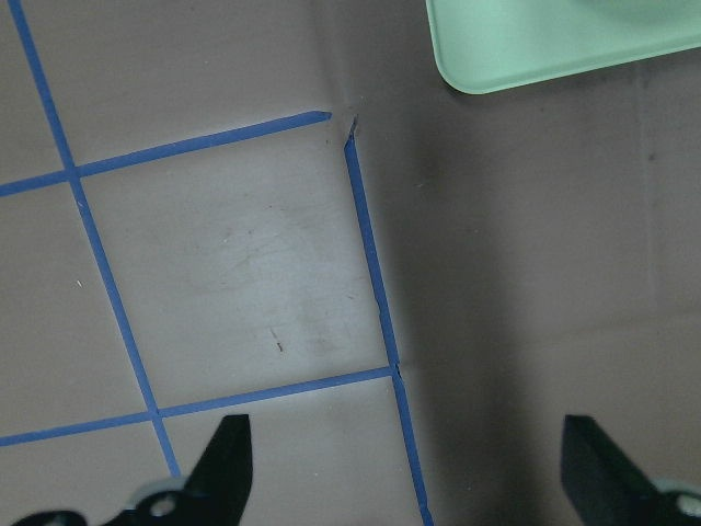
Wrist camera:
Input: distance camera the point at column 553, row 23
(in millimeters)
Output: Somewhere near 402 mm.
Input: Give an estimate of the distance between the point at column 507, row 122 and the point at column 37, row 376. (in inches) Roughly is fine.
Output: About 20 in apart.
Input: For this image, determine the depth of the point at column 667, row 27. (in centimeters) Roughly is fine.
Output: I'd say 40 cm.
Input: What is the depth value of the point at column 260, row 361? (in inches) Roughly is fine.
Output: That's 19 in.
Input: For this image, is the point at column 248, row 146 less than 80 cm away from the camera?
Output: yes
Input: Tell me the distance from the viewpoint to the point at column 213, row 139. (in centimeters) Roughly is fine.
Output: Around 43 cm.
